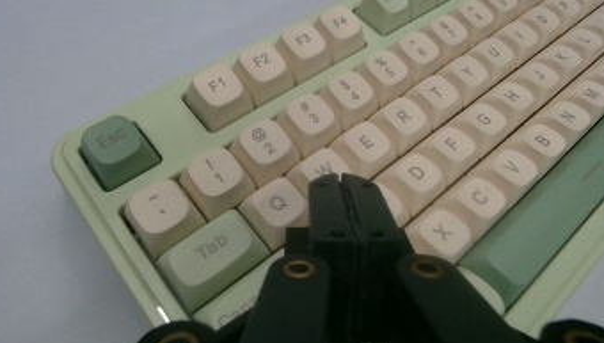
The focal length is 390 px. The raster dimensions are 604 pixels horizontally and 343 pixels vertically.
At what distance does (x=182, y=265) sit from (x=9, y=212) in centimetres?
8.8

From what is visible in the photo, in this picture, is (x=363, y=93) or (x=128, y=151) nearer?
(x=128, y=151)

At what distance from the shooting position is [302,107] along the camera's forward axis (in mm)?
132

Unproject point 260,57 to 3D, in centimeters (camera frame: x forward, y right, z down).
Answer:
(13.9, -1.5, -4.1)

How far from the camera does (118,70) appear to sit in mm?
186

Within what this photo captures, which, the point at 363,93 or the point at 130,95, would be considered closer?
the point at 363,93

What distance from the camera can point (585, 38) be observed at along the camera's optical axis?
0.565ft

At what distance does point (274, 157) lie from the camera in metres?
0.122

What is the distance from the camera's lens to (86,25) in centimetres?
20.2

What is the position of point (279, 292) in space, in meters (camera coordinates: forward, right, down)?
(0.063, -0.004, 0.020)

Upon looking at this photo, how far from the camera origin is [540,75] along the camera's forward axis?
0.515 ft

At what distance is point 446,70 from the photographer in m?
0.154

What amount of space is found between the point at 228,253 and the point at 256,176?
0.089ft

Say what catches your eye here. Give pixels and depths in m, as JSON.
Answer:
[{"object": "green Tab key", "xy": [212, 247], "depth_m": 0.106}]

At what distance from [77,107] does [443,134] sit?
0.509ft

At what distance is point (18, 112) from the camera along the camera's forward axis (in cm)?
16.9

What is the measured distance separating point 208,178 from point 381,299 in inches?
2.52

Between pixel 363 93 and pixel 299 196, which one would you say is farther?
pixel 363 93
